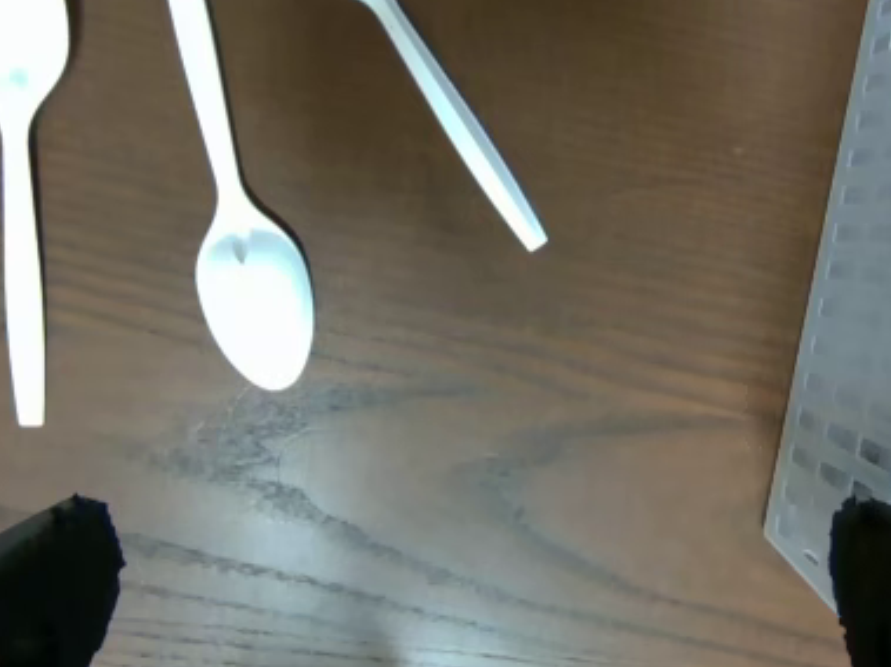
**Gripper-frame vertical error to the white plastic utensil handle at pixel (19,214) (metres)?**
down by 0.022

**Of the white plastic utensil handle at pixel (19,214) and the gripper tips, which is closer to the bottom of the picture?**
the gripper tips

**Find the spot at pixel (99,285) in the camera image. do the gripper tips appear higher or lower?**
lower

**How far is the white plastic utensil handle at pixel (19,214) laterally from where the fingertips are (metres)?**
left by 0.148

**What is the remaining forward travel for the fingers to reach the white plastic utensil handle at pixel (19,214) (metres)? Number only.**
0.163

